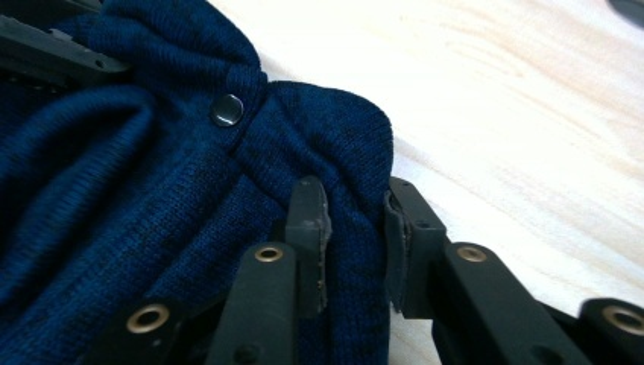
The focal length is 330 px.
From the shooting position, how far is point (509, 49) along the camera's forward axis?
0.513 feet

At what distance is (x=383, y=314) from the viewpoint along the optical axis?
80mm

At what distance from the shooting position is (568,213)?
0.409 feet

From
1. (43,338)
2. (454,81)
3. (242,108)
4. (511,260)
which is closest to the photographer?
(43,338)

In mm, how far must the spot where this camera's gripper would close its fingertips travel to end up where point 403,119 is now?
52

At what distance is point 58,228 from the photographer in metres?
0.082

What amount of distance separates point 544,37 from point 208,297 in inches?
7.33

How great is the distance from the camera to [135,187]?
3.62 inches

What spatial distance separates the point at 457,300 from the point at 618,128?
135 mm

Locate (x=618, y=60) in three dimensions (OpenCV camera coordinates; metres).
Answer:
(0.139, -0.057, 0.154)

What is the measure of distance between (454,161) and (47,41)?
139mm

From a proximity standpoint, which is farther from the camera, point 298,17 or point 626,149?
point 298,17

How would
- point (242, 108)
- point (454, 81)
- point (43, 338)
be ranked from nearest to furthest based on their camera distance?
point (43, 338) → point (242, 108) → point (454, 81)

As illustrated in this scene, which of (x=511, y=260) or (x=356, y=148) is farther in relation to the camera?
(x=511, y=260)

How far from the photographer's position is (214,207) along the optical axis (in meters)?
0.090

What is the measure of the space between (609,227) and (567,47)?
0.089 m

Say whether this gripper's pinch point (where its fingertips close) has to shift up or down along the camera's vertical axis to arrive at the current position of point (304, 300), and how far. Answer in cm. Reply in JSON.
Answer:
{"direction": "down", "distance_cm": 2.0}

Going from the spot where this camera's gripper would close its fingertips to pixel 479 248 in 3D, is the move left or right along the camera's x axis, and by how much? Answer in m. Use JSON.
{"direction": "right", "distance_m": 0.025}

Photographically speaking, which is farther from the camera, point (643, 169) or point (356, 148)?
point (643, 169)

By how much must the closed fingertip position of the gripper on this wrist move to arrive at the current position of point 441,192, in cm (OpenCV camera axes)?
(3.8, -0.3, 1.6)

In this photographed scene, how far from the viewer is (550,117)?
0.141 metres

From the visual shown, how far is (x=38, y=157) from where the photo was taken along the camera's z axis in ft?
0.288

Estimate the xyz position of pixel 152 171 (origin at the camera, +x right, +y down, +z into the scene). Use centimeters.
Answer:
(-4.8, -0.3, 9.3)

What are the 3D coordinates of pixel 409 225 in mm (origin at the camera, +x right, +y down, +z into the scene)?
(20, 10, 74)

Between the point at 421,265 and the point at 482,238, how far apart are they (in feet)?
0.196

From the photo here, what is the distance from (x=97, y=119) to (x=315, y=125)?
61mm

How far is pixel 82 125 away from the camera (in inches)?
3.57
